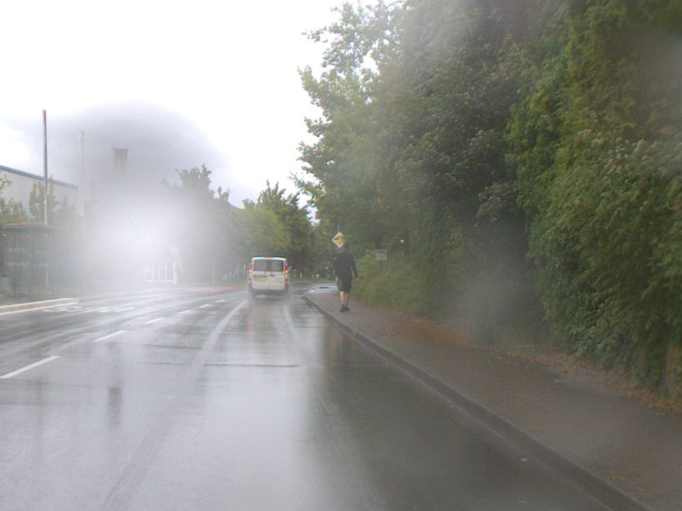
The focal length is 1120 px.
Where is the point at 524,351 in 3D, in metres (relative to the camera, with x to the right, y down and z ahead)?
(2.62, 1.32, 16.35)

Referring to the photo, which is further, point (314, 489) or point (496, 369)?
point (496, 369)

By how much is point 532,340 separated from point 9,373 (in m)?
7.62

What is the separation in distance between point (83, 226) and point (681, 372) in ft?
173

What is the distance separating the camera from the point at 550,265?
14.5m

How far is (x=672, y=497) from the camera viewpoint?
668cm

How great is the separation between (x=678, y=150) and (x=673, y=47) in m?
1.32

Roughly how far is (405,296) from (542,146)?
1654cm

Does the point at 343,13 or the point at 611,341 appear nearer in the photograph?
the point at 611,341

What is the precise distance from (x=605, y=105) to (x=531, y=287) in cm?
561

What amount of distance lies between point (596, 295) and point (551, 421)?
2.79 m

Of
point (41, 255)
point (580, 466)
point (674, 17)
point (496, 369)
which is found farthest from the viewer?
point (41, 255)

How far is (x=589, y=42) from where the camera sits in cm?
1172

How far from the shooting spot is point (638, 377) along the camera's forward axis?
11.3 m

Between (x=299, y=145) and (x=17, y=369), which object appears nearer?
(x=17, y=369)

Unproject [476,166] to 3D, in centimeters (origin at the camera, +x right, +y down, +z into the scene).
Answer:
(196, -123, 1643)

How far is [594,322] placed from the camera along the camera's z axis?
1275cm

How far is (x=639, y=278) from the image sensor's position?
444 inches

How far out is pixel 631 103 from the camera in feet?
36.7

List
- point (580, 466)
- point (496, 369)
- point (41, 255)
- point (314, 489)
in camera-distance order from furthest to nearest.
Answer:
1. point (41, 255)
2. point (496, 369)
3. point (580, 466)
4. point (314, 489)

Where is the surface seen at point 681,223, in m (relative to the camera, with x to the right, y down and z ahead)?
(2.85, -0.26, 9.64)

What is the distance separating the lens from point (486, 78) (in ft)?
53.4

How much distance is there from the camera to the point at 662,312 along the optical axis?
11192 mm
